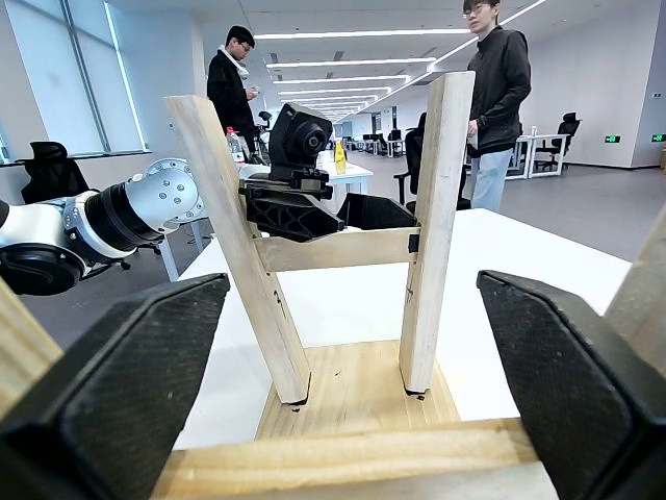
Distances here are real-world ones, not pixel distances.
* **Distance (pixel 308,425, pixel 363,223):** 6.6 inches
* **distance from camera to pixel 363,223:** 10.4 inches
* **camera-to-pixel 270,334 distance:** 9.0 inches
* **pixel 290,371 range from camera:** 9.7 inches
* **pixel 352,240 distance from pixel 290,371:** 4.6 inches
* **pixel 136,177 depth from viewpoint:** 11.6 inches
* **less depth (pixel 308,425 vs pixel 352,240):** Pixel 352,240
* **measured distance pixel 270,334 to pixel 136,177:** 8.0 inches
